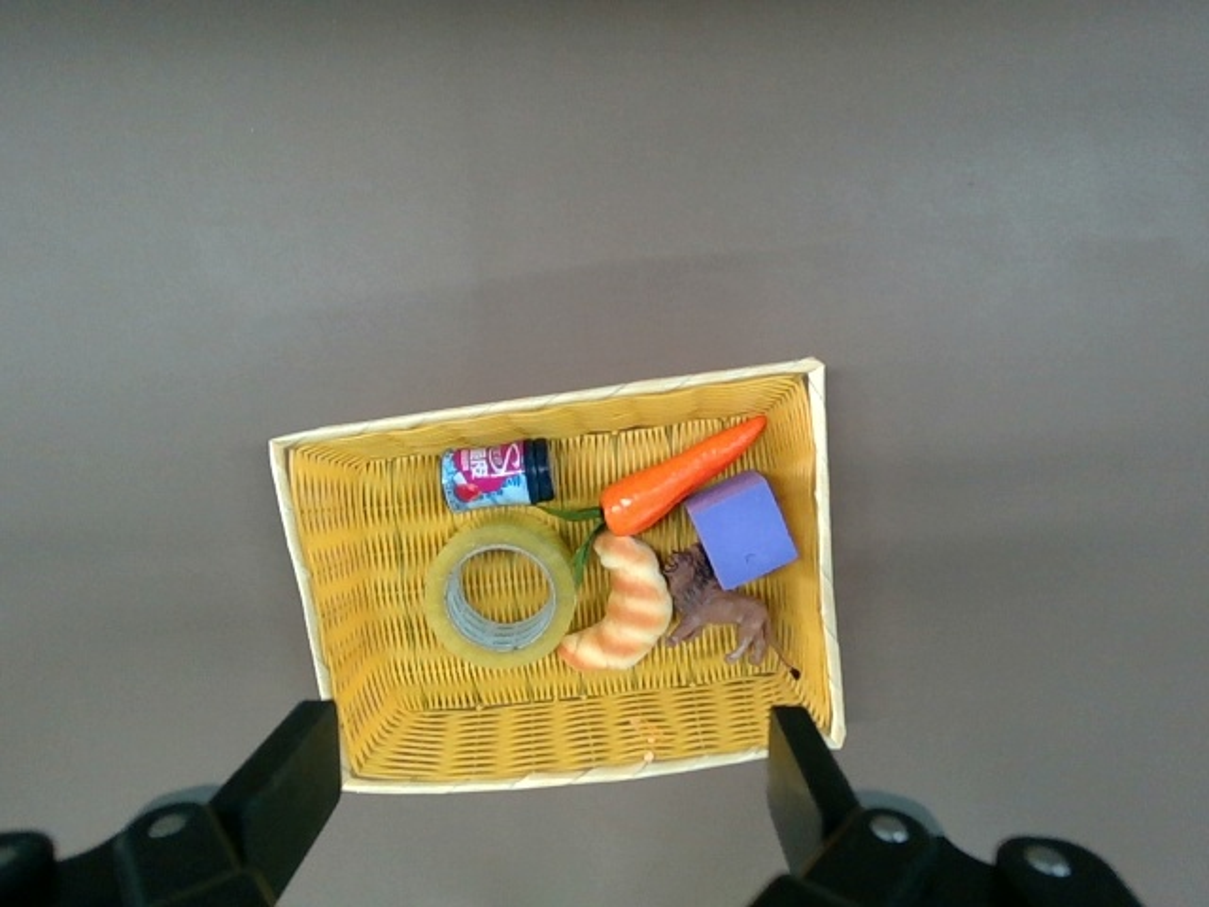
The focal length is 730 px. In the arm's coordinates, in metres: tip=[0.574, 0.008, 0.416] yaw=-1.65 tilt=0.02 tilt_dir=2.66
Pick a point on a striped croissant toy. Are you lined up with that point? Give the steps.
Striped croissant toy: pixel (614, 643)
Going straight down, the gripper lands at: (594, 460)
Gap right in the picture ≈ 0.013 m
Gap up in the picture ≈ -0.137 m
Picture right, in the arm's axes = (cos(yaw), sin(yaw)) = (cos(-1.65), sin(-1.65)) = (-0.079, -0.997)
Picture up, in the arm's axes = (-sin(yaw), cos(yaw)) = (0.997, -0.079)
Move = gap right · picture right + gap up · picture up = 0.013 · (-0.079, -0.997) + (-0.137) · (0.997, -0.079) = (-0.138, -0.002) m
New position = tip + move = (0.574, 0.008) + (-0.138, -0.002) = (0.436, 0.006) m
Length of the move = √((-0.138)² + (-0.002)²) = 0.138 m
Lined up (within 0.02 m)? 0.138 ≥ 0.02, so no
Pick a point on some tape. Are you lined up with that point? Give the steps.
Tape: pixel (488, 643)
Going straight down, the gripper lands at: (594, 460)
Gap right in the picture ≈ -0.083 m
Gap up in the picture ≈ -0.133 m
Picture right, in the arm's axes = (cos(yaw), sin(yaw)) = (cos(-1.65), sin(-1.65)) = (-0.079, -0.997)
Picture up, in the arm's axes = (-sin(yaw), cos(yaw)) = (0.997, -0.079)
Move = gap right · picture right + gap up · picture up = -0.083 · (-0.079, -0.997) + (-0.133) · (0.997, -0.079) = (-0.126, 0.093) m
New position = tip + move = (0.574, 0.008) + (-0.126, 0.093) = (0.448, 0.101) m
Length of the move = √((-0.126)² + 0.093²) = 0.157 m
Lined up (within 0.02 m)? 0.157 ≥ 0.02, so no
